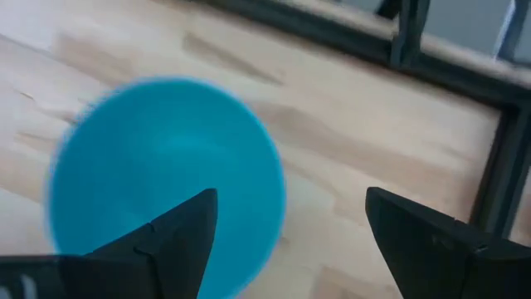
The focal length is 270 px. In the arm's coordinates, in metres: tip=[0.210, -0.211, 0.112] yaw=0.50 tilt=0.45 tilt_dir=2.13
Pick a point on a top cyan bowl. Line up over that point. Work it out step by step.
Top cyan bowl: pixel (170, 141)
Spot straight below the gripper: (286, 189)
Error right in the picture ≈ -0.091 m
Error up in the picture ≈ 0.035 m
Picture right, in the arm's axes = (cos(yaw), sin(yaw)) = (cos(0.50), sin(0.50)) = (0.878, 0.479)
Picture up, in the arm's axes = (-sin(yaw), cos(yaw)) = (-0.479, 0.878)
Move = error right · picture right + error up · picture up = -0.091 · (0.878, 0.479) + 0.035 · (-0.479, 0.878) = (-0.097, -0.013) m
New position = tip + move = (0.210, -0.211) + (-0.097, -0.013) = (0.113, -0.224) m
Distance to move = √((-0.097)² + (-0.013)²) = 0.098 m
Already lined up (within 0.02 m)? 0.098 ≥ 0.02, so no
